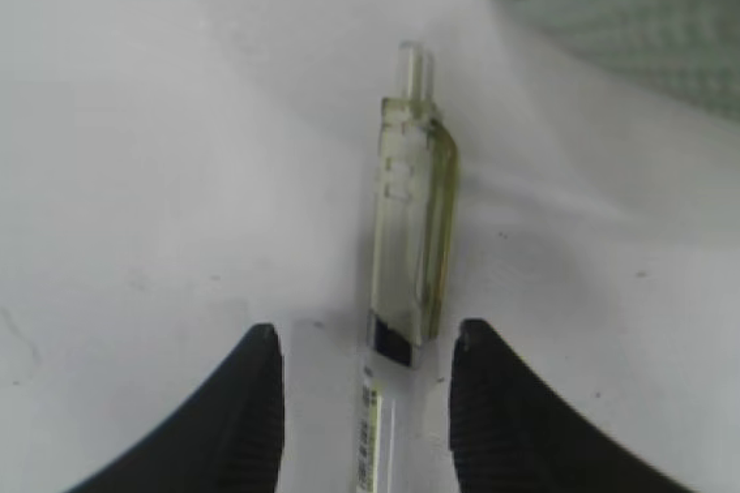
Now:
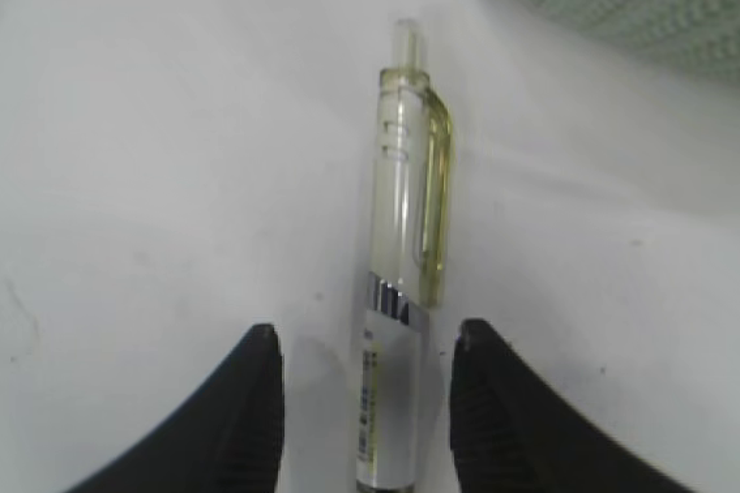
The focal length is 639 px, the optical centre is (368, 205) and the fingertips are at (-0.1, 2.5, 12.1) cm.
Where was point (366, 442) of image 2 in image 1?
[366, 473]
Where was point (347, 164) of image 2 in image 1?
[348, 190]
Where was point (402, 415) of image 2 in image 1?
[400, 447]
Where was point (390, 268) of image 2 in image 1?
[391, 309]
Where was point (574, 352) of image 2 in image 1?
[571, 378]
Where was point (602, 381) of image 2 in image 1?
[597, 404]
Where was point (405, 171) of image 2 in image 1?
[408, 210]
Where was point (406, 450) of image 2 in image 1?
[404, 480]
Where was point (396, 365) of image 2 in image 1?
[395, 402]
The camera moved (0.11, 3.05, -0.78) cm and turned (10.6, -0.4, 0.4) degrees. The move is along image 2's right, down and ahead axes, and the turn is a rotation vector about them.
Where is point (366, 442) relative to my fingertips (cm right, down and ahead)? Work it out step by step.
In image 1: (366, 473)
Lens distortion: small
With the camera's turn undone = (366, 473) rotated by (-10.6, 0.4, -0.4) degrees = (373, 626)
Parallax in y = 626 - 442 = 184 px
Pixels from centre = 626 - 205 = 421 px
Depth = (focal length * move down - pixels from centre * move ahead) / parallax = (639 * 3.05 - 421 * (-0.78)) / 184 = (1948.95 - (-328.38)) / 184 = 2277.33 / 184 = 12.4 cm
Right of the camera = (x - centre x) * depth / focal length = (366 - 368) * 12.4 / 639 = 0.0 cm
Down from the camera = (y - centre y) * depth / focal length = (442 - 205) * 12.4 / 639 = 4.6 cm
Offset = (right, down, depth) - fingertips = (0.0, 4.6, 12.4) - (-0.1, 2.5, 12.1) = (0.1, 2.1, 0.3) cm
Would the fingertips close on that exact spot? no
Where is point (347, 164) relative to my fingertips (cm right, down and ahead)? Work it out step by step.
In image 1: (348, 190)
Lens distortion: small
With the camera's turn undone = (348, 190) rotated by (-10.6, 0.4, -0.4) degrees = (353, 309)
Parallax in y = 309 - 164 = 145 px
Pixels from centre = 309 - 205 = 104 px
Depth = (focal length * move down - pixels from centre * move ahead) / parallax = (639 * 3.05 - 104 * (-0.78)) / 145 = (1948.95 - (-81.12)) / 145 = 2030.07 / 145 = 14.0 cm
Right of the camera = (x - centre x) * depth / focal length = (347 - 368) * 14.0 / 639 = -0.5 cm
Down from the camera = (y - centre y) * depth / focal length = (164 - 205) * 14.0 / 639 = -0.9 cm
Offset = (right, down, depth) - fingertips = (-0.5, -0.9, 14.0) - (-0.1, 2.5, 12.1) = (-0.4, -3.4, 1.9) cm
Would the fingertips close on that exact spot? no
